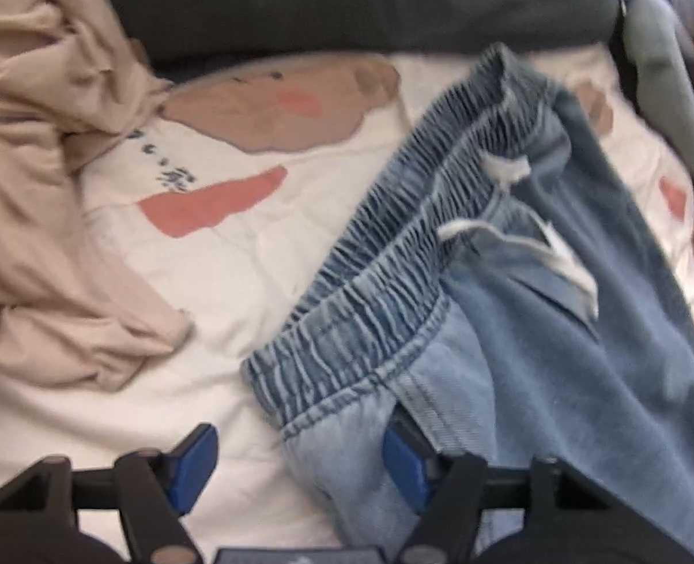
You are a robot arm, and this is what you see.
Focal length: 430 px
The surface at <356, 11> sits 31.8 cm from the camera.
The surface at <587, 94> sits 42.4 cm from the camera.
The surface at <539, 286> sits 25.3 cm from the camera.
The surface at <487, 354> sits 23.1 cm from the camera.
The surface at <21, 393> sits 14.2 cm from the camera.
